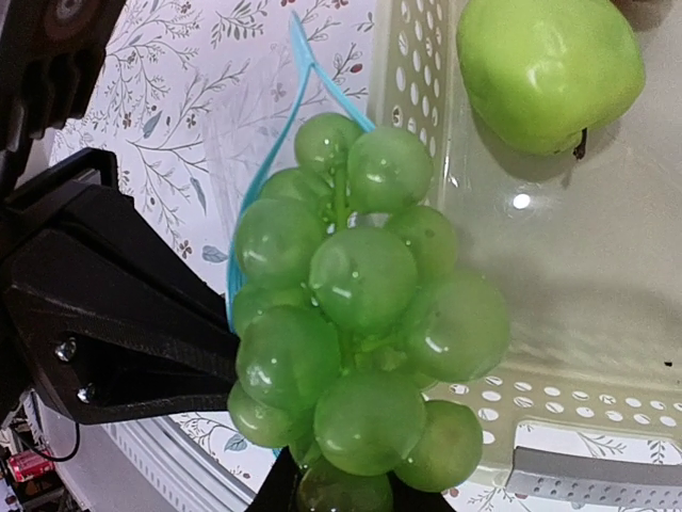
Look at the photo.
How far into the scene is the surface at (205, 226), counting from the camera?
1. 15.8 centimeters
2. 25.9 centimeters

2.

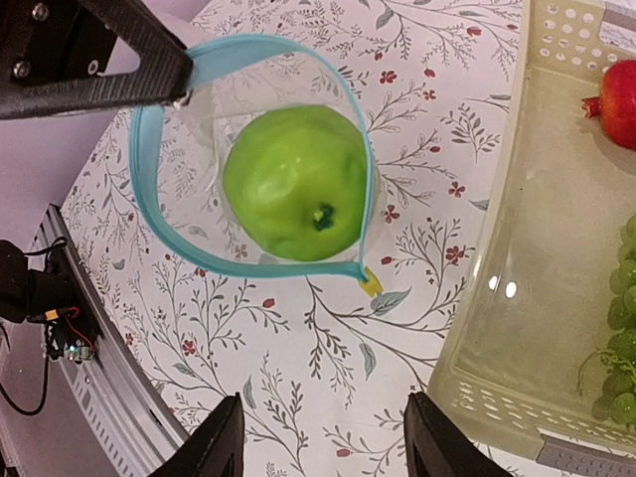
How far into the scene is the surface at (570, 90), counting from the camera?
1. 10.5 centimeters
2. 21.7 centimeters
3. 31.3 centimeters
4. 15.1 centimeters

2.

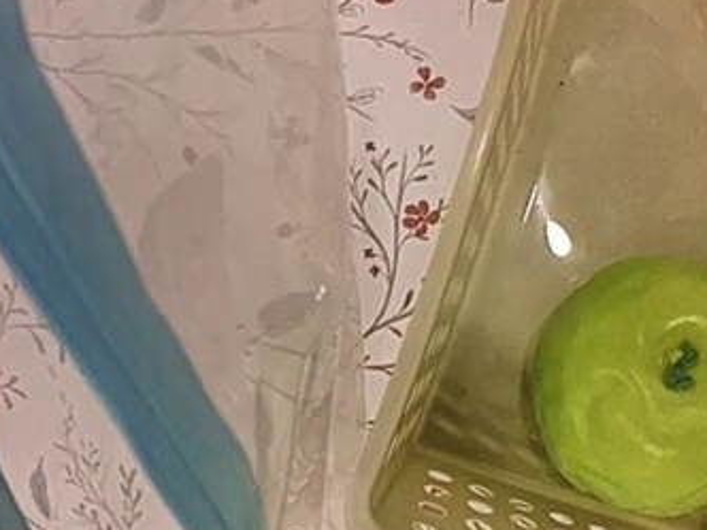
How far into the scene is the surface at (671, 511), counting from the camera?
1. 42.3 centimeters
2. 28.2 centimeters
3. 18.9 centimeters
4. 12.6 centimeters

3.

